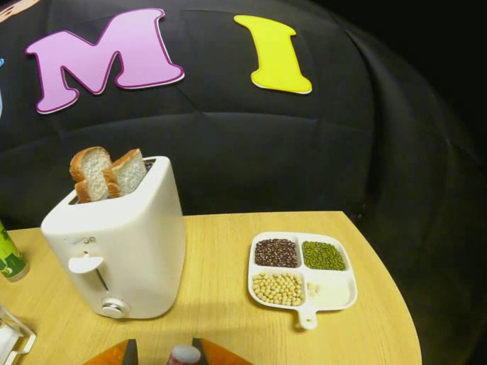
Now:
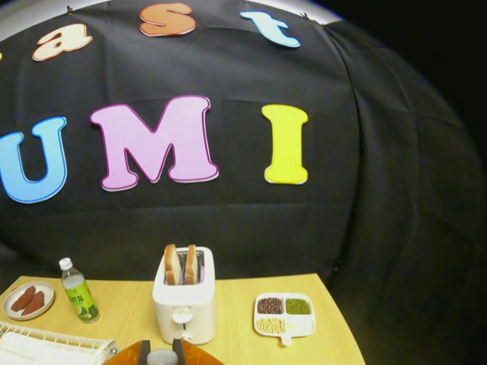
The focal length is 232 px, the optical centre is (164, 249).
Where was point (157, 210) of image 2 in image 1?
[106, 126]
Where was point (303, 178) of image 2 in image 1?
[306, 89]
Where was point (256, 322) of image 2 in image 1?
[252, 281]
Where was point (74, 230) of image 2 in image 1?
[15, 171]
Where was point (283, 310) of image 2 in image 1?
[300, 261]
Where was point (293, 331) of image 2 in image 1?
[319, 301]
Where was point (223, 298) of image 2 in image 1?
[201, 239]
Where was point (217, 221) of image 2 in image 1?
[191, 134]
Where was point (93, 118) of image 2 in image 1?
[29, 49]
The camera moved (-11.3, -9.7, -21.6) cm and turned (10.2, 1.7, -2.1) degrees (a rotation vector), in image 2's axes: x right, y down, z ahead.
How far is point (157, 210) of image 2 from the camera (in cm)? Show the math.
In image 1: (106, 126)
Lens distortion: too large to triangulate
Estimated depth ≈ 70.6 cm
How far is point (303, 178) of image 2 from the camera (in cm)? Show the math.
In image 1: (306, 89)
Lens distortion: too large to triangulate
Estimated depth ≈ 62.1 cm
